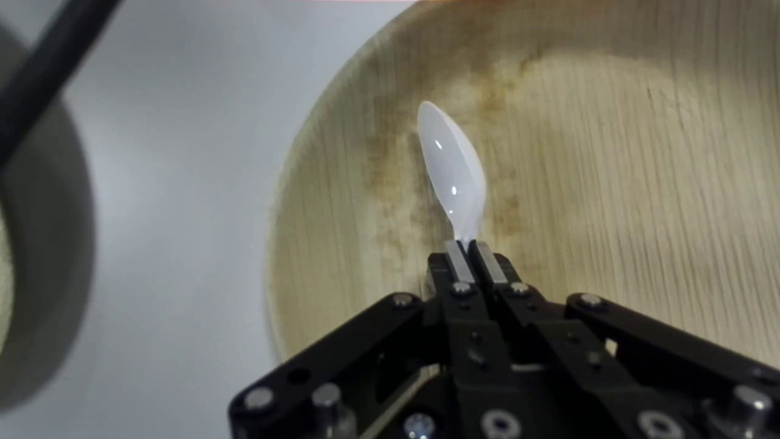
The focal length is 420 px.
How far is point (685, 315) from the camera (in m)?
0.186
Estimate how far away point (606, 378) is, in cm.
8.2
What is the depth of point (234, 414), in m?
0.079
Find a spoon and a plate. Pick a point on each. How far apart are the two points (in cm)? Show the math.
Spoon: at (453, 173), depth ≈ 17.2 cm
Plate: at (323, 244), depth ≈ 19.2 cm
Difference across the image ≈ 6.4 cm
Depth difference = 19.2 - 17.2 = 2.0 cm
Total distance = √(difference across the image² + depth difference²) = √(6.4² + 2.0²) = 6.7 cm
